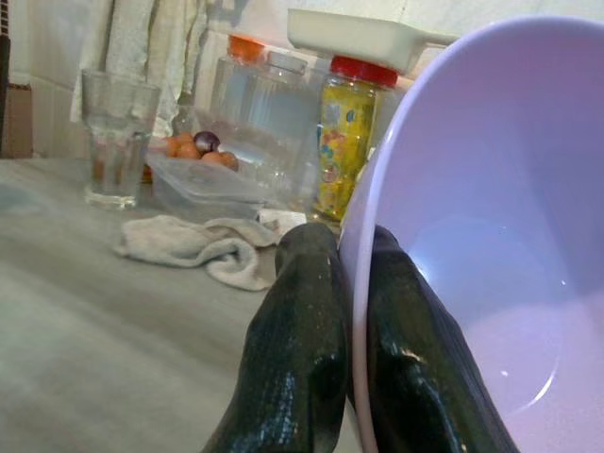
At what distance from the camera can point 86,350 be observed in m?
0.24

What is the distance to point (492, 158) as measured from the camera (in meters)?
0.13

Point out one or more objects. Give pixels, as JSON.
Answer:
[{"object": "clear tub", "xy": [204, 174]}, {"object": "glass", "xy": [117, 138]}]

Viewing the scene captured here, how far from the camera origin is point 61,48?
0.98m

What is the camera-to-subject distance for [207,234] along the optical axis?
38.8 centimetres

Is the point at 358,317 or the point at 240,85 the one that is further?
the point at 240,85

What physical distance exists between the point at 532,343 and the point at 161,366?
0.696 feet

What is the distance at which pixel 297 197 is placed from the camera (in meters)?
0.65

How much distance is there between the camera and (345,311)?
6.5cm

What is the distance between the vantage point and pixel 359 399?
63 mm

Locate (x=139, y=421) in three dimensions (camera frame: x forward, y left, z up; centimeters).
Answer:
(20.7, 8.9, -11.0)

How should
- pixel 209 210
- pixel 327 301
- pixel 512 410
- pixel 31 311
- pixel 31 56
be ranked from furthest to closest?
pixel 31 56
pixel 209 210
pixel 31 311
pixel 512 410
pixel 327 301

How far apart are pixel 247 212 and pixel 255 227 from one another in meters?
0.02

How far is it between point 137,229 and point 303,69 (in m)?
0.40

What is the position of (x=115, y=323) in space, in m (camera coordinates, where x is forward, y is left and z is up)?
(0.273, 0.134, -0.074)

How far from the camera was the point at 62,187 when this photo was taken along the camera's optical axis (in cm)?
46.7

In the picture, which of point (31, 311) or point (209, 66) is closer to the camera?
point (31, 311)
